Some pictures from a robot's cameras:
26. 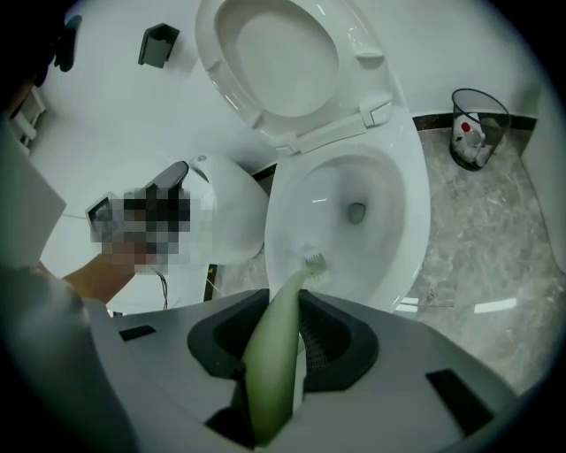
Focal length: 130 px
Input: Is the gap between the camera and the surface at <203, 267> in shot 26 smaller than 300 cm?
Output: Yes
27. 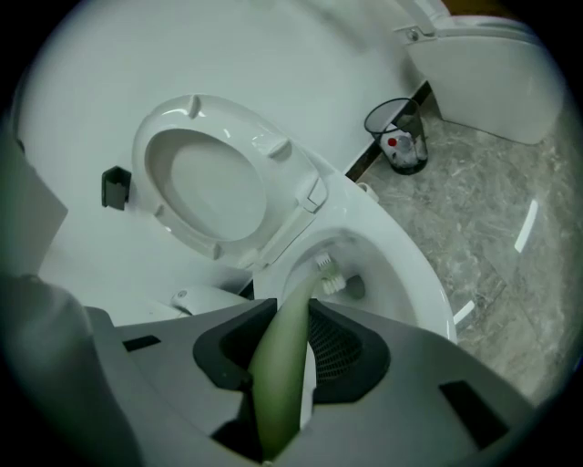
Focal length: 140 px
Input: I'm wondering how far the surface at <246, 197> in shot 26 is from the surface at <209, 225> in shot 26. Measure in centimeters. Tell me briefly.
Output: I get 25.7 cm.
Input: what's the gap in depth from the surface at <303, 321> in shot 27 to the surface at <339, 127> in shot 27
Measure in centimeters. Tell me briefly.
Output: Close to 43.1 cm.
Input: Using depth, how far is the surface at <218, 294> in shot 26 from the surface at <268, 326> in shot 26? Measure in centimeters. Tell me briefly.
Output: roughly 138.3 cm
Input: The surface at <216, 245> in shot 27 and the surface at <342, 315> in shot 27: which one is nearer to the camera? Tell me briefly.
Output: The surface at <342, 315> in shot 27.
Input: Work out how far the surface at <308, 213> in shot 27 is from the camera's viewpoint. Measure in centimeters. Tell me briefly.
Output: About 28.5 cm.
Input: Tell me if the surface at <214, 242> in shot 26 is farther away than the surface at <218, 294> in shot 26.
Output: No
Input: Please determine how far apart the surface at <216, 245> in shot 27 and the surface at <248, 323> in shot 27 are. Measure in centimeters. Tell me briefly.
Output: ~30.5 cm
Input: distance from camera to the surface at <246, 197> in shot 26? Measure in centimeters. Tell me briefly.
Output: 74.5 cm.
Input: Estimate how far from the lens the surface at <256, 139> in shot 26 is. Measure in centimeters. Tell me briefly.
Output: 75.7 cm from the camera.
